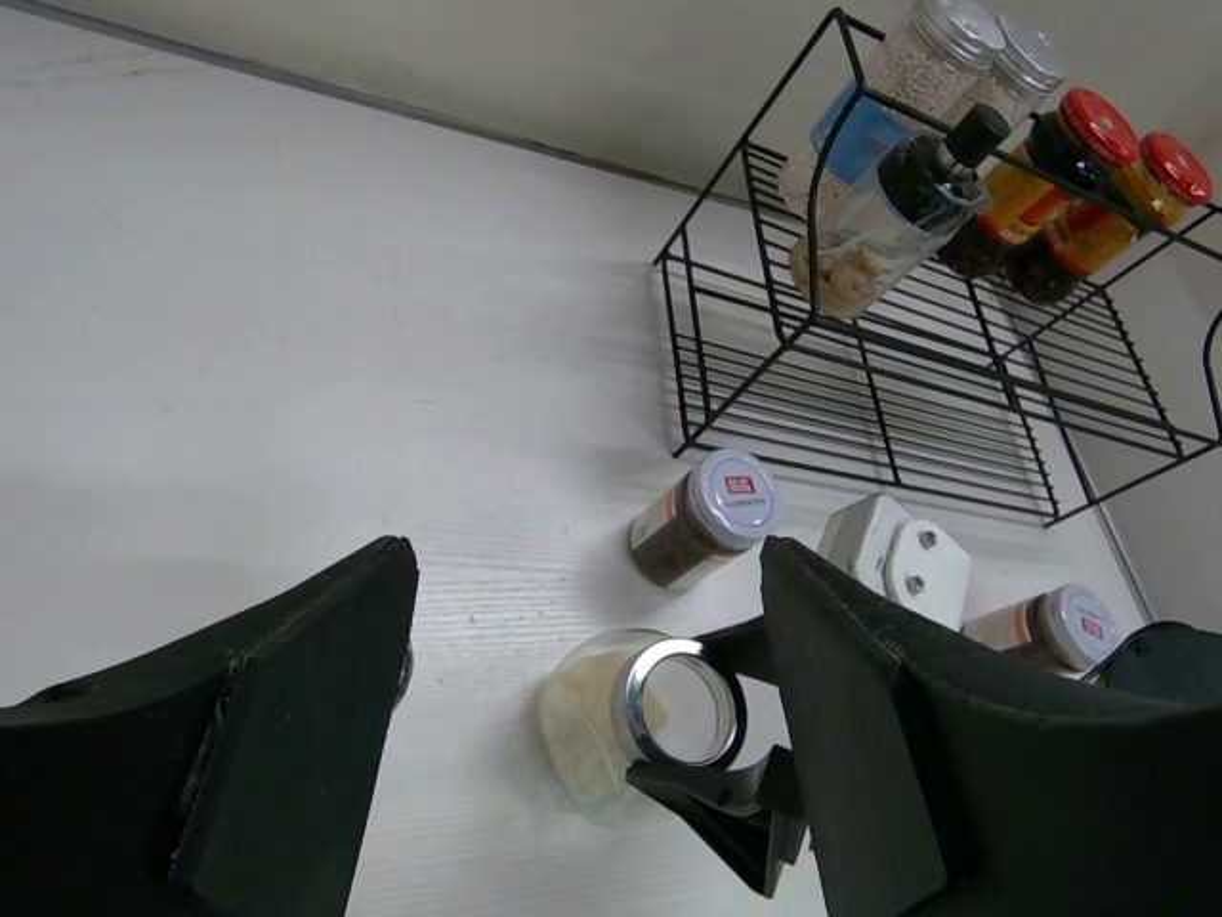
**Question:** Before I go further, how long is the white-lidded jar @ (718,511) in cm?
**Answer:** 10.4 cm

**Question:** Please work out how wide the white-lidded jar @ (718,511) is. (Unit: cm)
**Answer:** 5.4 cm

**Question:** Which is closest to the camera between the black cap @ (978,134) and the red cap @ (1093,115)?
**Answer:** the black cap

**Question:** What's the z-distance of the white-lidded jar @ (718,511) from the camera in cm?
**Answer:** 42.8 cm

